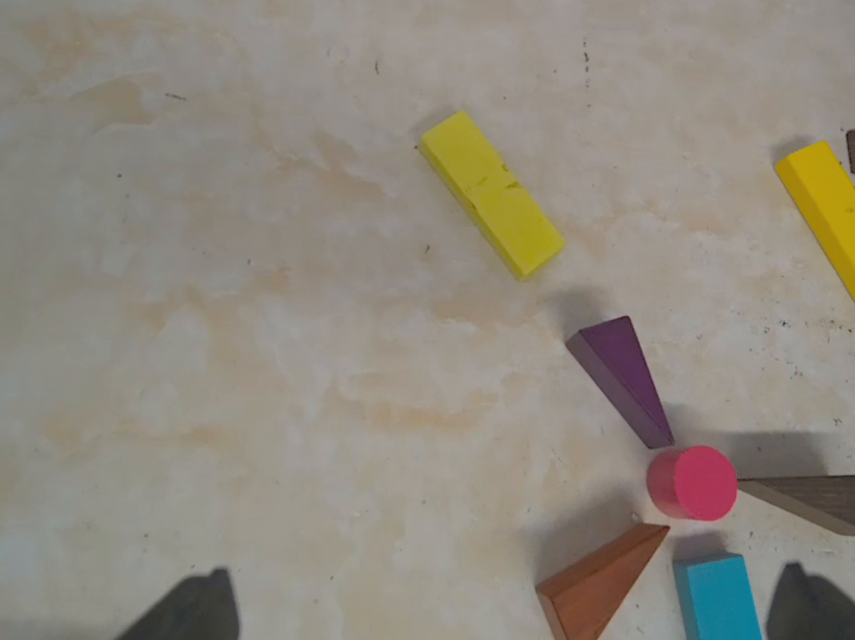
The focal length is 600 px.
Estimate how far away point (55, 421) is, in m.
0.256
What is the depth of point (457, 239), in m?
0.312
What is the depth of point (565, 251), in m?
0.320
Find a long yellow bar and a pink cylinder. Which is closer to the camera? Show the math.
Long yellow bar: at (456, 146), depth ≈ 31.4 cm
Pink cylinder: at (694, 485), depth ≈ 26.2 cm
Depths: 26.2 < 31.4
Answer: pink cylinder
